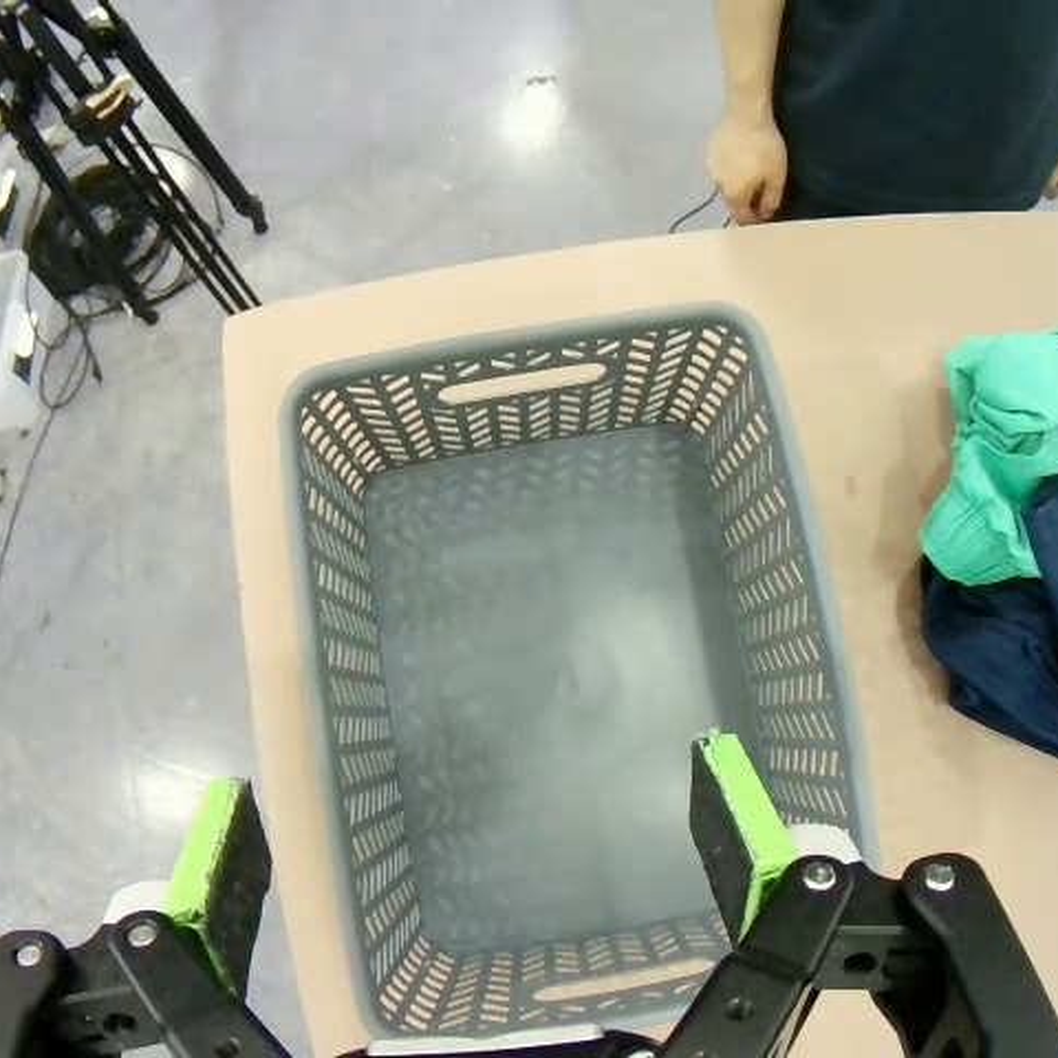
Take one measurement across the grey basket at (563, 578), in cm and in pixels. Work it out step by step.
Actual span ≈ 22.1 cm
Opposite edges: (324, 715), (839, 639)
Span in pixels = √((839 − 324)² + (715 − 639)²) = 521 px
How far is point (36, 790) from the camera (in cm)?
129.9
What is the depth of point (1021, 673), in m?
0.372
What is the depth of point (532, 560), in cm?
44.8
